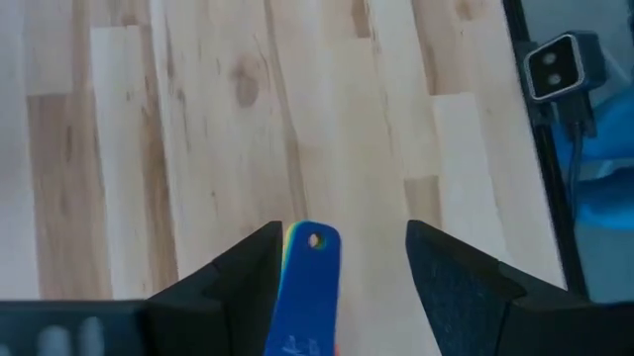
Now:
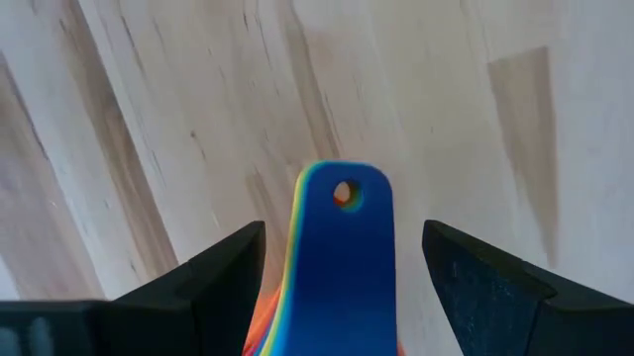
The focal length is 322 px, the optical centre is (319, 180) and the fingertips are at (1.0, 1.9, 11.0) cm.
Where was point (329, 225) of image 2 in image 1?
[304, 260]
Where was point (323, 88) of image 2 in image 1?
[304, 177]
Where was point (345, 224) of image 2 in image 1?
[313, 260]
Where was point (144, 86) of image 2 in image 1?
[187, 158]
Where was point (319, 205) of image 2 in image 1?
[299, 246]
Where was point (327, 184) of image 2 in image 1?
[305, 234]
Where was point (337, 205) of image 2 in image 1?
[309, 247]
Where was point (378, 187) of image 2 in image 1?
[334, 239]
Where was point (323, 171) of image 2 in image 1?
[303, 226]
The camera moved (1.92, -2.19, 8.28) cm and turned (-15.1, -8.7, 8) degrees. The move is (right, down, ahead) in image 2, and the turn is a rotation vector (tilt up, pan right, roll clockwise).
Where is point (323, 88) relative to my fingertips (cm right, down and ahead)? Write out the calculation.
Same point in image 1: (304, 177)
Lens distortion: small
Corrected for the turn = (304, 177) rotated by (15.1, 8.7, -8) degrees = (347, 89)
Shift in x = 347 − 323 = 24 px
Pixels from centre = 347 − 319 = 28 px
Depth = (focal length × move right − pixels from centre × move ahead) / shift = (322 × 1.92 − 28 × 8.28) / 24 = (618.24 − 231.84) / 24 = 386.4 / 24 = 16.1 cm
Right of the camera = (x − centre x) × depth / focal length = (323 − 319) × 16.1 / 322 = 0.2 cm
Down from the camera = (y − centre y) × depth / focal length = (88 − 180) × 16.1 / 322 = -4.6 cm
Offset = (right, down, depth) − fingertips = (0.2, -4.6, 16.1) − (1.0, 1.9, 11.0) = (-0.8, -6.5, 5.1) cm
Between the fingers? no
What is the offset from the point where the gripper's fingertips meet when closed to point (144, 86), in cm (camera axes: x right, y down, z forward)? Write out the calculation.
Same point in image 1: (187, 158)
Lens distortion: small
Corrected for the turn = (187, 158) rotated by (15.1, 8.7, -8) degrees = (229, 88)
Shift in x = 229 − 144 = 85 px
Pixels from centre = 229 − 319 = -90 px
Depth = (focal length × move right − pixels from centre × move ahead) / shift = (322 × 1.92 − (-90) × 8.28) / 85 = (618.24 − (-745.2)) / 85 = 1363.44 / 85 = 16.0 cm
Right of the camera ≈ -8.8 cm
Down from the camera ≈ -4.8 cm
Offset = (right, down, depth) − fingertips = (-8.8, -4.8, 16.0) − (1.0, 1.9, 11.0) = (-9.8, -6.7, 5.0) cm
Between the fingers? no
